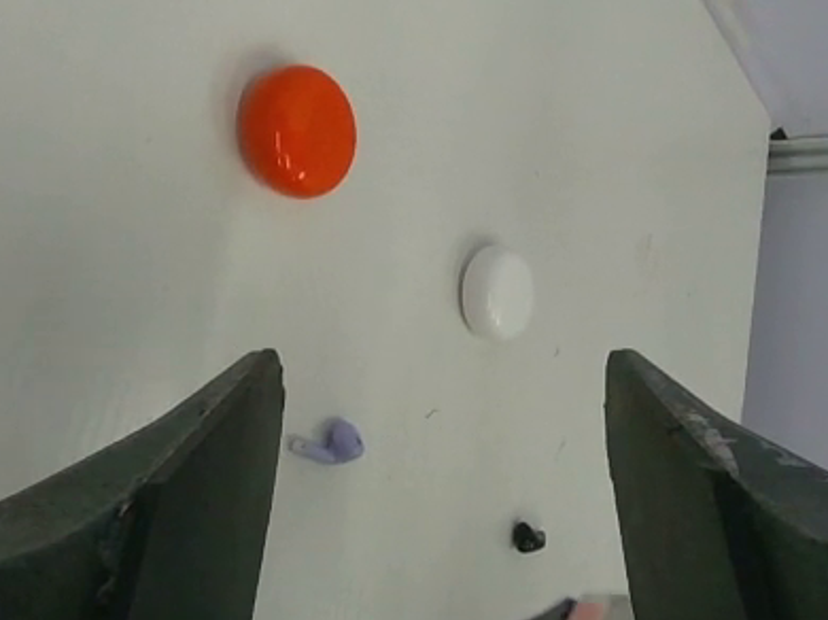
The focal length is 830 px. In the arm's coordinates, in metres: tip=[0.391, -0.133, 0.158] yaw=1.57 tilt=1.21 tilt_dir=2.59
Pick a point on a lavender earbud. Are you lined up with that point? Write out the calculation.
Lavender earbud: at (340, 449)
Where the gripper would land if lowered vertically: (20, 345)
Error right in the picture ≈ 0.126 m
Error up in the picture ≈ -0.048 m
Picture right, in the arm's axes = (cos(yaw), sin(yaw)) = (cos(1.57), sin(1.57)) = (0.001, 1.000)
Picture up, in the arm's axes = (-sin(yaw), cos(yaw)) = (-1.000, 0.001)
Move = error right · picture right + error up · picture up = 0.126 · (0.001, 1.000) + (-0.048) · (-1.000, 0.001) = (0.048, 0.126) m
Goal = tip + move = (0.391, -0.133) + (0.048, 0.126) = (0.439, -0.007) m
Distance to move = √(0.048² + 0.126²) = 0.135 m
Lined up (within 0.02 m)? 0.135 ≥ 0.02, so no
